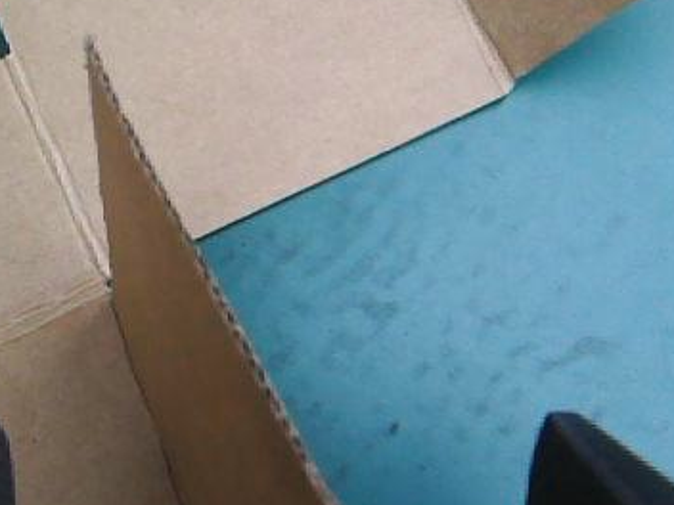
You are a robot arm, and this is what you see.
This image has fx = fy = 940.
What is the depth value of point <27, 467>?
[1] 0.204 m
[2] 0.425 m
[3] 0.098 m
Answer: [1]
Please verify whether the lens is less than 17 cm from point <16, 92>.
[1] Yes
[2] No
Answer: [2]
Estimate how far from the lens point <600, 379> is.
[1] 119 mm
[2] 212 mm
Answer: [2]
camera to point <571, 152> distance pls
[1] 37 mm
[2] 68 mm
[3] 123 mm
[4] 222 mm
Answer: [4]
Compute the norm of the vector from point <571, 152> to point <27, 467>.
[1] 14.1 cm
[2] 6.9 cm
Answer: [1]
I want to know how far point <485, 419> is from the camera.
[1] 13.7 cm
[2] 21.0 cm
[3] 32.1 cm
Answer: [2]
